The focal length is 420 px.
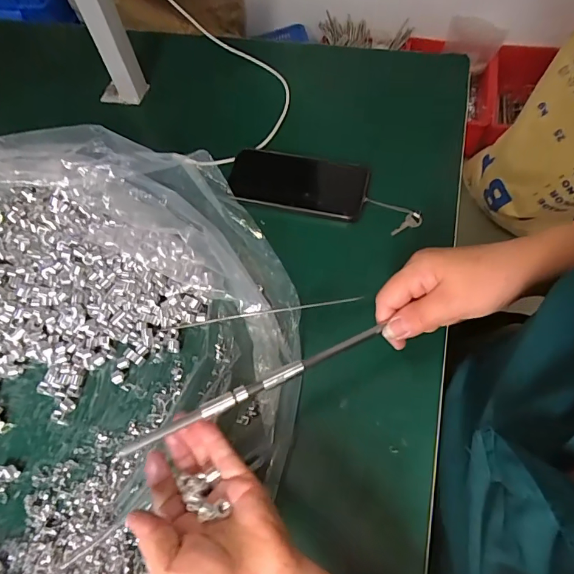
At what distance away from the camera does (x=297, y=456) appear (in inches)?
14.16

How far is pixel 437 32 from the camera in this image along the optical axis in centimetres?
144.7

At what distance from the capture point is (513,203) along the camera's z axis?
1101 mm

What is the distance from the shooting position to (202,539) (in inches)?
10.88

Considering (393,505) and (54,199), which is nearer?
(393,505)

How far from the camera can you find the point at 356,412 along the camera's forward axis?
1.251 ft

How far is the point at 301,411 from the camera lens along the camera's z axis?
0.38 meters

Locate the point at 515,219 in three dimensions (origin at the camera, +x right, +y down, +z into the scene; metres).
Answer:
(0.606, -0.178, 1.122)

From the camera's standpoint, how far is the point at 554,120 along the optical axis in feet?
3.29

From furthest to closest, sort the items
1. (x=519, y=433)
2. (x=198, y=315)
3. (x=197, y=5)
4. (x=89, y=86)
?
(x=197, y=5), (x=89, y=86), (x=198, y=315), (x=519, y=433)

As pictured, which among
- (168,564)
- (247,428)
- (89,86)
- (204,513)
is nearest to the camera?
(168,564)

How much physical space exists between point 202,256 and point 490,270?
0.883ft

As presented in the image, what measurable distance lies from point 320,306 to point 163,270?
16.7 cm

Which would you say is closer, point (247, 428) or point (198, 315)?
point (247, 428)

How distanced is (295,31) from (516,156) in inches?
31.02

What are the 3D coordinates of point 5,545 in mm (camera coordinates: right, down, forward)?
(-234, 215, 352)

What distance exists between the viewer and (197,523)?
29.7 cm

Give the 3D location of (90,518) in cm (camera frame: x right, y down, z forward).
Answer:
(-16.2, 19.2, 35.1)

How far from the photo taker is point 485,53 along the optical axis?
4.599ft

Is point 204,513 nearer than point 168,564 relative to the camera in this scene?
No

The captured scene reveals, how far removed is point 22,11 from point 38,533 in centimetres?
143.6

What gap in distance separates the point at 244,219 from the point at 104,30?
0.937ft

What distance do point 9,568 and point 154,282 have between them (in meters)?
0.26
